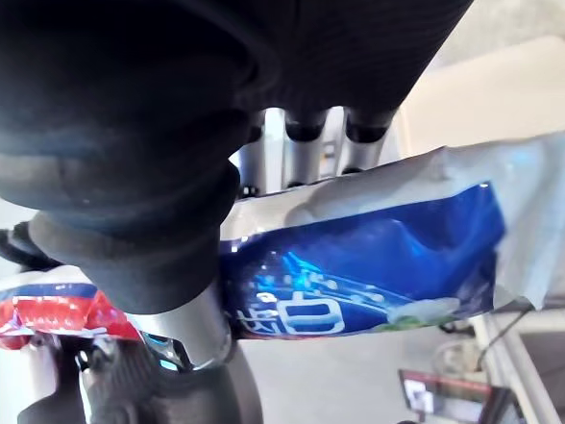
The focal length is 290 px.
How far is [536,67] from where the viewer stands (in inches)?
8.78

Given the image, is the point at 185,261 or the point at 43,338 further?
the point at 43,338

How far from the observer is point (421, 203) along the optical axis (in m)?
0.093

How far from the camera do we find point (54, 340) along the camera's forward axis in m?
0.159

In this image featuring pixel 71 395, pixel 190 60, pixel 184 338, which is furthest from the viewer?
pixel 71 395

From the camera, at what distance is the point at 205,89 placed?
49 mm

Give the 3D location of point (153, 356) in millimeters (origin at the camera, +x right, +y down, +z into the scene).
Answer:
(-45, 50, 100)

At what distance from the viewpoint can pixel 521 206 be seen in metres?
0.090

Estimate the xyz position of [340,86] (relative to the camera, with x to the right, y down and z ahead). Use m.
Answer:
(0.014, -0.031, 0.073)

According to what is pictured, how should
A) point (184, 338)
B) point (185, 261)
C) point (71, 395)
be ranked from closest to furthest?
point (185, 261) → point (184, 338) → point (71, 395)

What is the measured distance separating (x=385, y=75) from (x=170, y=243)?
6.4 centimetres

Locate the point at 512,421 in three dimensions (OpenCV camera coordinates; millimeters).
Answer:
(507, 462, 619)

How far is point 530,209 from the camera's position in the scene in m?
0.091

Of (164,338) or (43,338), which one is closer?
(164,338)

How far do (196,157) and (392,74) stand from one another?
5.2 centimetres

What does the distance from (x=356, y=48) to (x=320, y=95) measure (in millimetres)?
14

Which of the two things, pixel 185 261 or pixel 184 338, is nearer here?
pixel 185 261

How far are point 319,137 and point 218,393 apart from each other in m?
0.114

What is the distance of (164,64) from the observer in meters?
0.041

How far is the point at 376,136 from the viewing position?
11.7cm

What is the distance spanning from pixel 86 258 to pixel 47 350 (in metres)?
0.146

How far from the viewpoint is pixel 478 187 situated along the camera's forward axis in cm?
8.9

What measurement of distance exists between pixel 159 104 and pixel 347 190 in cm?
6.9
